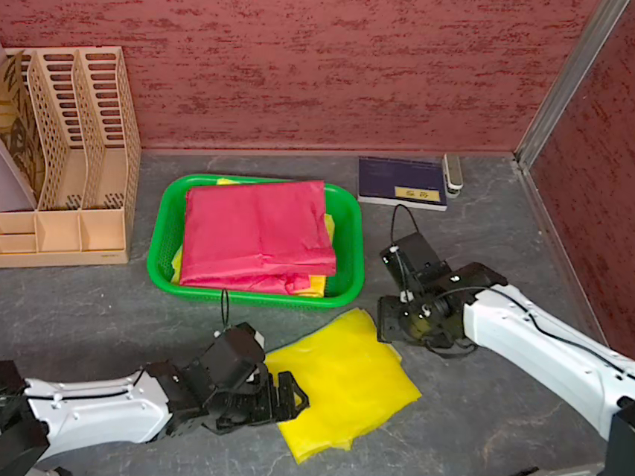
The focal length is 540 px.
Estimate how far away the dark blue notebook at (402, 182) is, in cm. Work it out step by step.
Physical span ≈ 18.5 cm
Opposite edges: (359, 179), (445, 185)
Span in pixels = √((445 − 359)² + (185 − 179)²) = 86 px
Depth = focal length × physical span ÷ span in pixels = 540 × 18.5 ÷ 86 = 116.2 cm
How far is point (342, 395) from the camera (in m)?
0.880
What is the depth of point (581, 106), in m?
1.081
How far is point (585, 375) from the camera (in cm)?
48.0
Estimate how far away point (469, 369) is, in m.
0.915
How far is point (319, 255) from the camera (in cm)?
93.1
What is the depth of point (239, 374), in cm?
68.0
